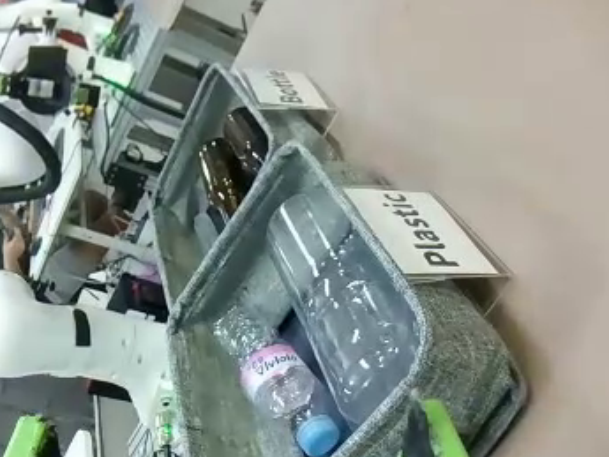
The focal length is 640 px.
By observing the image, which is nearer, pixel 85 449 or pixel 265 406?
pixel 265 406

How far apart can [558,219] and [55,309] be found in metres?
0.716

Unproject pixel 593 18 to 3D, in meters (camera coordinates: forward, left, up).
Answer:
(0.393, -0.201, 0.142)

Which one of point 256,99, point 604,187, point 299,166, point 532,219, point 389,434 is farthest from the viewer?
point 256,99

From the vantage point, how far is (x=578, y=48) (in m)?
0.400

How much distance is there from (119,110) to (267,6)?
1.361 m

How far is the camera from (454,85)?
0.505 metres

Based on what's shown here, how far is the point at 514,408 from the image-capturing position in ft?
1.156

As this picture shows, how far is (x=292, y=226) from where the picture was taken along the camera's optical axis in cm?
53.7

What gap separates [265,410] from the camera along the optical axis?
0.504 meters

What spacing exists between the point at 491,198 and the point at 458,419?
16.6 centimetres

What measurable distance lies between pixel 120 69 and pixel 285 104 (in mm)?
1675

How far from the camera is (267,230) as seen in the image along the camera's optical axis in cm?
57.8

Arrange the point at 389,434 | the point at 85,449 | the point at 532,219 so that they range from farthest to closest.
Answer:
1. the point at 85,449
2. the point at 532,219
3. the point at 389,434

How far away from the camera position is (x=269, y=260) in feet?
1.935

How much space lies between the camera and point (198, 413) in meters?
0.498

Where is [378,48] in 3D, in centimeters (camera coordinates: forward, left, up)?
(61.8, -7.6, 17.8)

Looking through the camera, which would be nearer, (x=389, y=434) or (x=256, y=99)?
(x=389, y=434)

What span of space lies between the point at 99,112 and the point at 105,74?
221 mm

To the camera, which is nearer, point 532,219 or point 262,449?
point 532,219

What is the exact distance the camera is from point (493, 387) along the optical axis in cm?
34.8

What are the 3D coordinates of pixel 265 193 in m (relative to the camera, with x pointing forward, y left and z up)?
(0.558, 0.033, 0.031)

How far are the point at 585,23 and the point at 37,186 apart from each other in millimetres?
765
